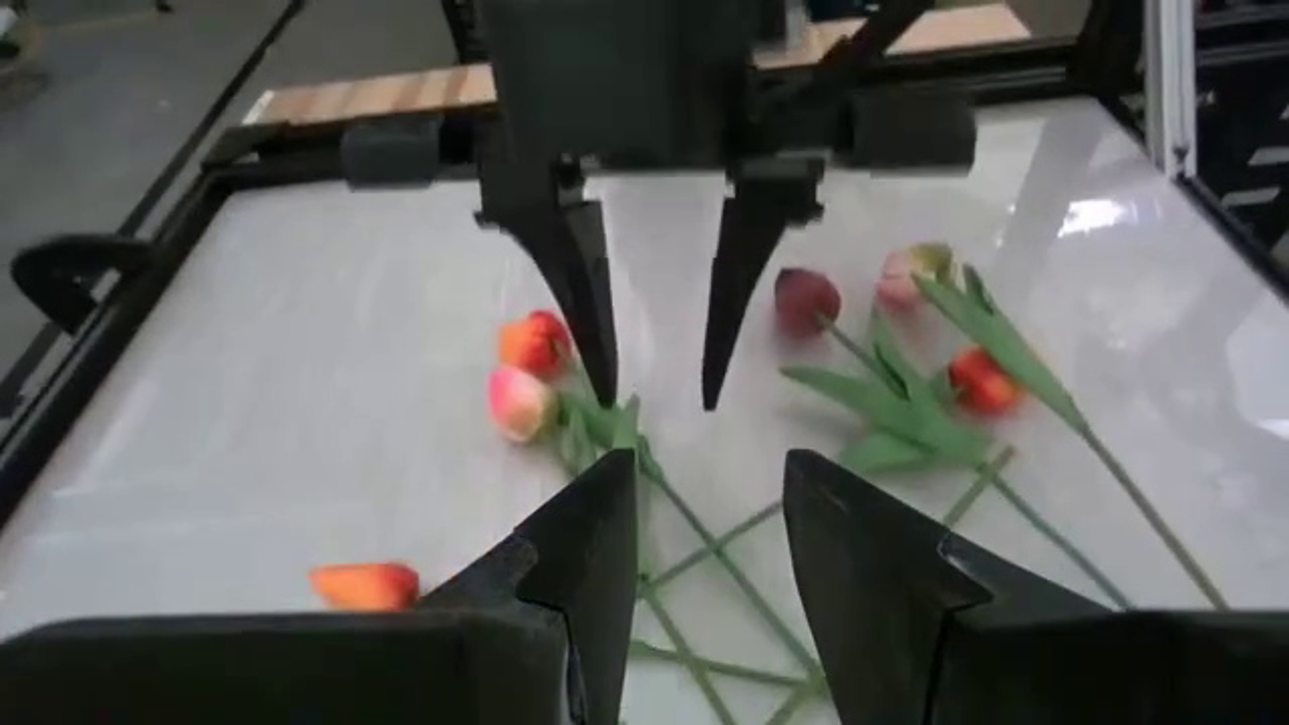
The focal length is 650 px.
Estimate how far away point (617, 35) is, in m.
0.129
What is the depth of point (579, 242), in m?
0.206
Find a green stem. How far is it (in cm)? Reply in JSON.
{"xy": [651, 597], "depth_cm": 29.3}
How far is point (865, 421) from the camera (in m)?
0.341
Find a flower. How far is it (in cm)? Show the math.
Pixel: (520, 399)
Opposite edges: (492, 376), (543, 427)
Size in pixels = √((543 - 492)² + (427 - 376)²) = 72 px
Actual size ≈ 3.9 cm
Depth = focal length × actual size / size in pixels = 650 × 3.9 / 72 = 35.2 cm
